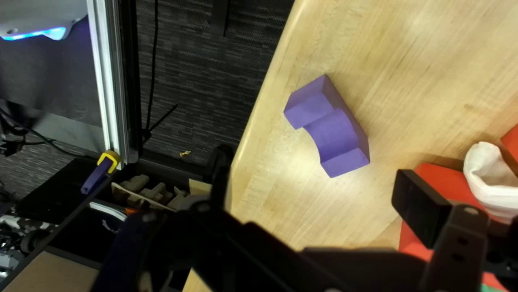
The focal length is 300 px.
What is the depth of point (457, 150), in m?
0.26
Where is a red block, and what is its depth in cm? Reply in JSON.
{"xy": [445, 183], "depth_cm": 24.9}
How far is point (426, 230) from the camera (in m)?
0.13
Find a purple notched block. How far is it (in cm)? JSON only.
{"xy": [332, 125], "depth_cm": 25.6}
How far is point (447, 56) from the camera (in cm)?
22.3
